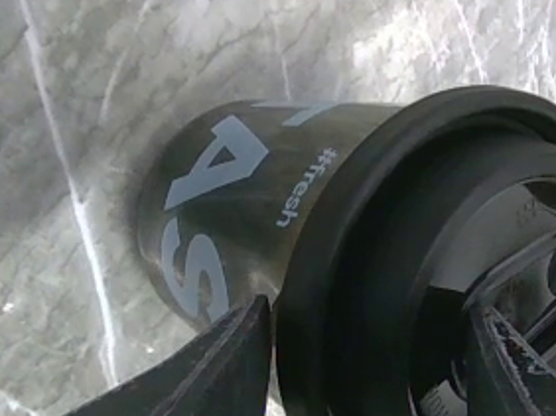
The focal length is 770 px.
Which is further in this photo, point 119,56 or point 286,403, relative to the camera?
point 119,56

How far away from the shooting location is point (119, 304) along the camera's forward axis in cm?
21.8

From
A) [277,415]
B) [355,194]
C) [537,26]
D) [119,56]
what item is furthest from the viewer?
[537,26]

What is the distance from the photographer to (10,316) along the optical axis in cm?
19.7

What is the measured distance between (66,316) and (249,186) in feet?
0.23

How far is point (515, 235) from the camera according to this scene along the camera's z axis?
14.5 centimetres

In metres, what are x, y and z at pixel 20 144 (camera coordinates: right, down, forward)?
(-0.059, -0.015, 0.192)

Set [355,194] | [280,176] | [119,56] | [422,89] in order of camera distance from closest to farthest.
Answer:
[355,194]
[280,176]
[119,56]
[422,89]

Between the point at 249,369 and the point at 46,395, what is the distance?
0.10 meters

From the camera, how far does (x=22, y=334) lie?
0.20 meters

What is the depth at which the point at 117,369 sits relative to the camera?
8.70 inches

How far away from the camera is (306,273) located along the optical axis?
13.4 cm

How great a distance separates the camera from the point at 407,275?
12.9 centimetres

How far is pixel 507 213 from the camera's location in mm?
143

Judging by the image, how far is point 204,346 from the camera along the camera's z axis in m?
0.12

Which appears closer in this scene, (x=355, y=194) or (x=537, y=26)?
(x=355, y=194)

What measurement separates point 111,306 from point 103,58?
0.07 metres

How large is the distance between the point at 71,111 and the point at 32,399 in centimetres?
7.3

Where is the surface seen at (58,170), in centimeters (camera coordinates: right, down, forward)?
(-5.3, -0.9, 19.9)

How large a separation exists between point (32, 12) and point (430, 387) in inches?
4.89

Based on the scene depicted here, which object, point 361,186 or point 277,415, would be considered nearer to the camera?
point 361,186

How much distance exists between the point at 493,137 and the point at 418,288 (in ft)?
0.12

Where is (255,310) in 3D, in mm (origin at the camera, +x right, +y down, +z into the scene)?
(-4, 18, 137)
